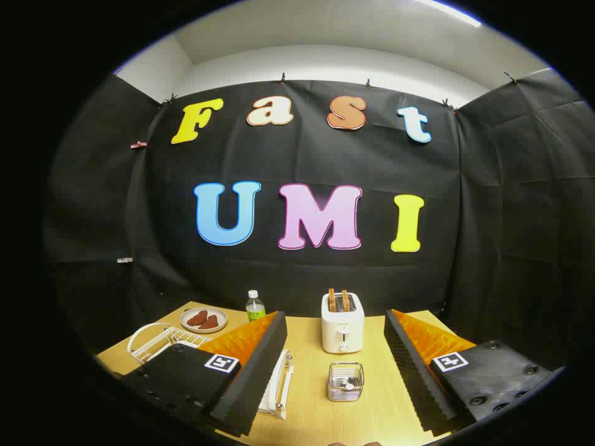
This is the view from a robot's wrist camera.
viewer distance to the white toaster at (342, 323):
46.8 cm.
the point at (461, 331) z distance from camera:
67.8 cm.
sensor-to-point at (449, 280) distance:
83.6 cm.
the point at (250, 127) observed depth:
87.3 cm.
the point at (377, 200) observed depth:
84.2 cm.
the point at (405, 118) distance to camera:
86.8 cm.
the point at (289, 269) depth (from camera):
82.1 cm.
